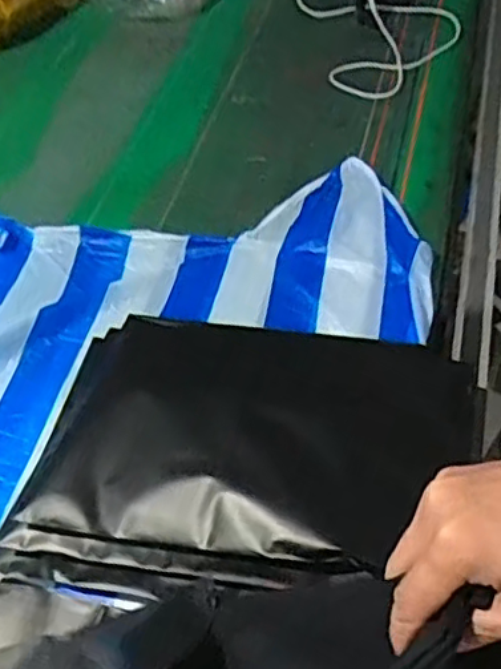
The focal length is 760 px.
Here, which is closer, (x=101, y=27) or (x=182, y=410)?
(x=182, y=410)

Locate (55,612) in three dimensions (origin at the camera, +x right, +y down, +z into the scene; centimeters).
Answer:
(-15.6, 22.3, 60.6)

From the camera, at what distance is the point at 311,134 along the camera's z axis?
3.385ft

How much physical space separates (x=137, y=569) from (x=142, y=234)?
1.387 feet

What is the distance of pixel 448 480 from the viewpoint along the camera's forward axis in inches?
13.38

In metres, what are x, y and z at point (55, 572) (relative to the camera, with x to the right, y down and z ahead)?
(-0.155, 0.190, 0.604)

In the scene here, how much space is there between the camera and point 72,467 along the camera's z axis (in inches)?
24.89

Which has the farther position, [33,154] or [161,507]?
[33,154]

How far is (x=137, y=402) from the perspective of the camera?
26.42 inches

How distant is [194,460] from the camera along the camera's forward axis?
23.79 inches

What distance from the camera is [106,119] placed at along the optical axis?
108.7 cm

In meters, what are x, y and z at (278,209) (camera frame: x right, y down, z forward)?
(0.034, -0.146, 0.910)

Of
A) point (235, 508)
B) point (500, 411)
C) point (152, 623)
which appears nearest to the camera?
point (152, 623)

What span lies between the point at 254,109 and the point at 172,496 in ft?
2.144

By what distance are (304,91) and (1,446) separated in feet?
2.194

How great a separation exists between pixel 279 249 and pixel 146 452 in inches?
12.69

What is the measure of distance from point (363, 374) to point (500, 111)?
0.660 m

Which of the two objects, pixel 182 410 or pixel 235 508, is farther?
pixel 182 410

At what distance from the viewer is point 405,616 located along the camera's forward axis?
1.106 ft

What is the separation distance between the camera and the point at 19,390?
2.497 feet

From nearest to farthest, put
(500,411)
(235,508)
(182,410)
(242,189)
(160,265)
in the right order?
(235,508), (182,410), (160,265), (242,189), (500,411)

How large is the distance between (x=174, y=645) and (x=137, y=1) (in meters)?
1.033

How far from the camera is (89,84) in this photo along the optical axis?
1110 mm
